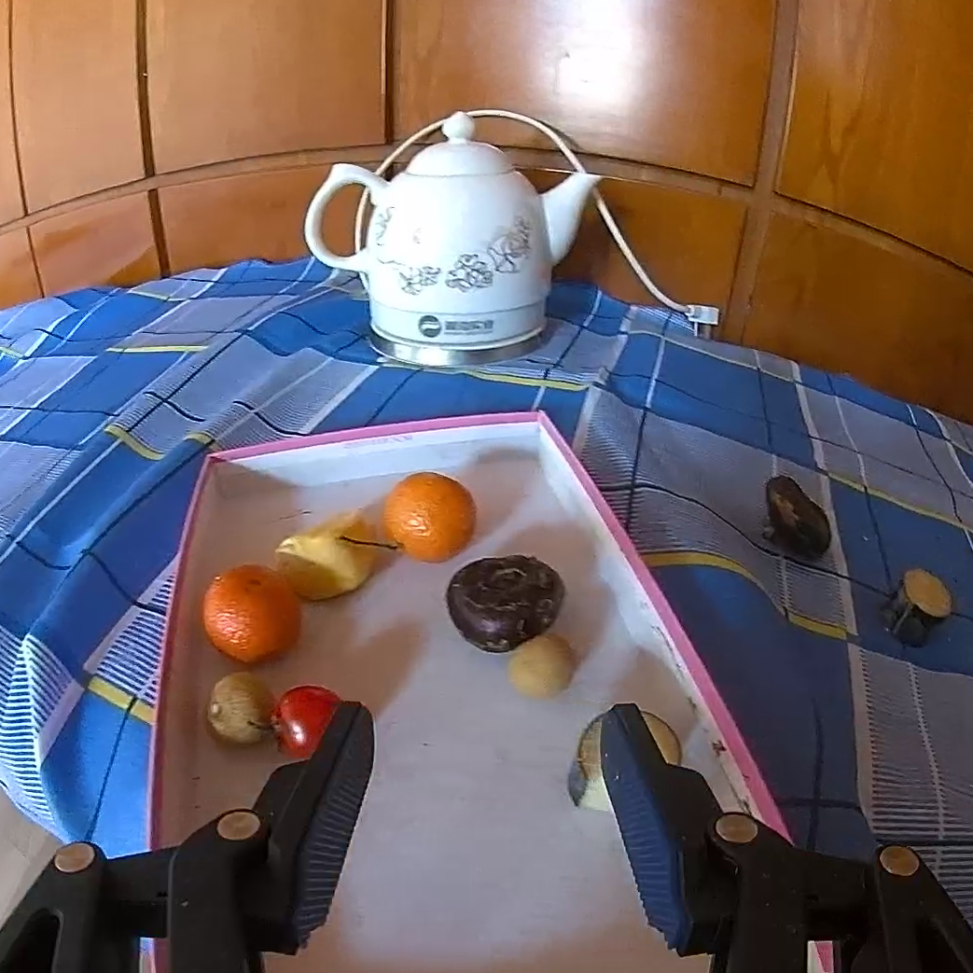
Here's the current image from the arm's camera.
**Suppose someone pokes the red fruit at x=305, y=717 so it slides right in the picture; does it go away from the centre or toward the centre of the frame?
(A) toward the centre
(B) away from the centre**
A

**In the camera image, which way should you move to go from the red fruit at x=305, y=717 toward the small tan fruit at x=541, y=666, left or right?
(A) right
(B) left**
A

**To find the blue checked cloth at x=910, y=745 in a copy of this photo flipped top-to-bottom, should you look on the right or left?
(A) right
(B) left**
A

